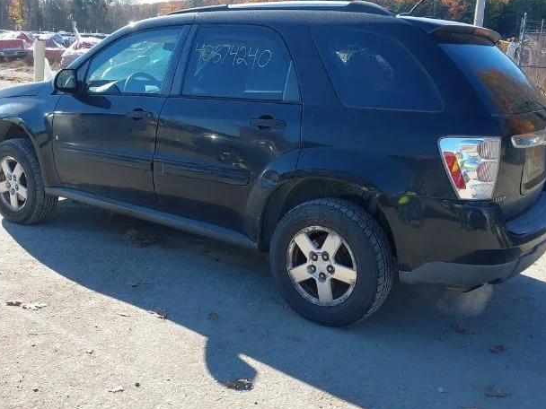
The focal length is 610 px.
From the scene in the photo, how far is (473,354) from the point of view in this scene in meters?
3.62

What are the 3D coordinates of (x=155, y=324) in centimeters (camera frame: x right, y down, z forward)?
(-73, 75, 386)

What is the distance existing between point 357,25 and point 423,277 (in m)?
1.58

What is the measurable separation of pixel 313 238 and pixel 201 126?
1.11m

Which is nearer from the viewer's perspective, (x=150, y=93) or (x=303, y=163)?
(x=303, y=163)

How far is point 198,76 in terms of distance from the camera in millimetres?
4364

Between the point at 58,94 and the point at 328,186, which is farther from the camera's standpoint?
the point at 58,94

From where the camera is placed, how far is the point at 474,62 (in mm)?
3616

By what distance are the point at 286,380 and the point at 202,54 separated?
2.37m

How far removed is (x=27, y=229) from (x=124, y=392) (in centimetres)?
286

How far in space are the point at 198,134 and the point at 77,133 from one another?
4.39 ft

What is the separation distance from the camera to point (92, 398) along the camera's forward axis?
3.08 metres

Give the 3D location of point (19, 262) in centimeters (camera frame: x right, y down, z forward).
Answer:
(-195, 44, 477)

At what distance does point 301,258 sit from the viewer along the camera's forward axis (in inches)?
155

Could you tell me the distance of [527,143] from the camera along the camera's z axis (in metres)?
3.52

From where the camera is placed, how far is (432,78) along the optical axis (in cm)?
346

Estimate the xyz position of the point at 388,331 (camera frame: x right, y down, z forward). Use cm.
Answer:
(73, 80, 387)

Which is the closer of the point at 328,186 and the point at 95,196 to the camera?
the point at 328,186

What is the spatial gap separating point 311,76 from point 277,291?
1552 millimetres

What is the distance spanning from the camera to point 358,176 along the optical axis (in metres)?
3.56

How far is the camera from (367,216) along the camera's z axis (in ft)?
11.9
